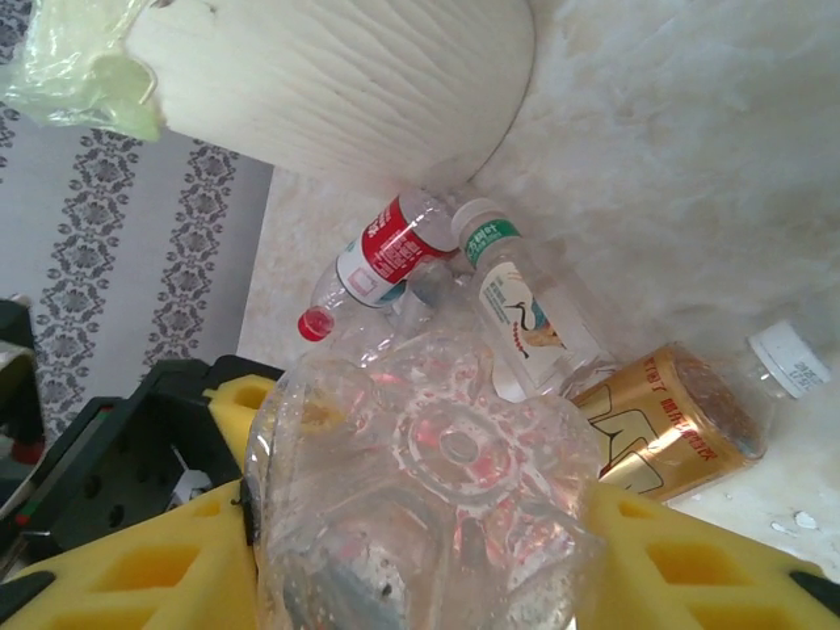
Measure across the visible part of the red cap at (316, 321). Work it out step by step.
Real span: about 3.5 cm
Edge pixels: (302, 336), (327, 311)
Apparent span = sqrt((327 - 302)^2 + (336 - 311)^2) = 35 px
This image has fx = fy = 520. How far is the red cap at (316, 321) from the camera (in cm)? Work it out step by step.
Distance from the camera = focal length * real span / apparent span = 520 * 3.5 / 35 = 52.0 cm
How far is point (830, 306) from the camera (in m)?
0.24
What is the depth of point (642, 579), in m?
0.06
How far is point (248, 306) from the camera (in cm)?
74.4
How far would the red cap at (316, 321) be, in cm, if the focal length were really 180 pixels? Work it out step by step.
Distance from the camera = focal length * real span / apparent span = 180 * 3.5 / 35 = 18.0 cm
